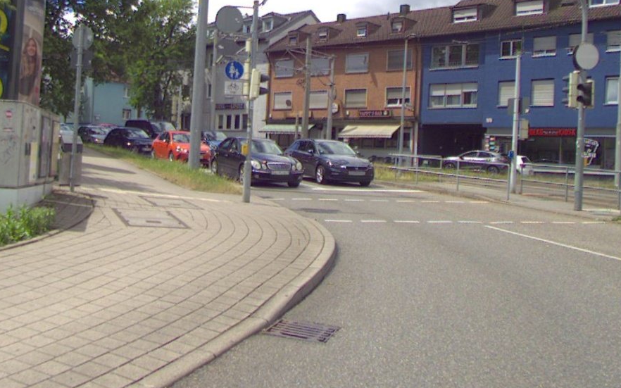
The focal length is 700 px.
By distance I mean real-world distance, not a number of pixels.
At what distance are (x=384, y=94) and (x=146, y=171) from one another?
126 ft

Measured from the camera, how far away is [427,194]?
1965 centimetres

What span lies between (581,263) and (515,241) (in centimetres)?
185

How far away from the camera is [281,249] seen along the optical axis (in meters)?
8.46

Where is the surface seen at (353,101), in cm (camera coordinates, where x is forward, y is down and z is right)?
(5734, -720, 331)

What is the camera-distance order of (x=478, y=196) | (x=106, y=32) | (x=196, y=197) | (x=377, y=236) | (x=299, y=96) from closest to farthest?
(x=377, y=236) < (x=196, y=197) < (x=478, y=196) < (x=106, y=32) < (x=299, y=96)

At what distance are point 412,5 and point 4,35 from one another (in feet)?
152

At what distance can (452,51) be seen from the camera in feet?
182

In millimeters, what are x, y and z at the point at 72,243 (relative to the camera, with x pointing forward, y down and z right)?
(7752, 553, -2714)

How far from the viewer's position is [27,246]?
7.33 m

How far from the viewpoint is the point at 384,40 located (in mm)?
55350

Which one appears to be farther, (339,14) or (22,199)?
(339,14)

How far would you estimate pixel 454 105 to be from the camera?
51.8 metres

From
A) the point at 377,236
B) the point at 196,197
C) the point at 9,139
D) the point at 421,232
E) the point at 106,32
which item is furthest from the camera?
the point at 106,32

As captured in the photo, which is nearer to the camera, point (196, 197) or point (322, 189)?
point (196, 197)

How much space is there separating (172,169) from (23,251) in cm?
1175

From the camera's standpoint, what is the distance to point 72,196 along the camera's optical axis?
10859mm

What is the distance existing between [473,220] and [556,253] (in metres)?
3.62

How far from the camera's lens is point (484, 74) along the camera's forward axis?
50.5m

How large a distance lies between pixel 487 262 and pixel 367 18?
4979cm

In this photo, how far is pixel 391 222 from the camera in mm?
13084

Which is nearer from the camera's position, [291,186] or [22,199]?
[22,199]

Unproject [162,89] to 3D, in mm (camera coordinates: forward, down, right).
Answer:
(67036, -9877, -14561)
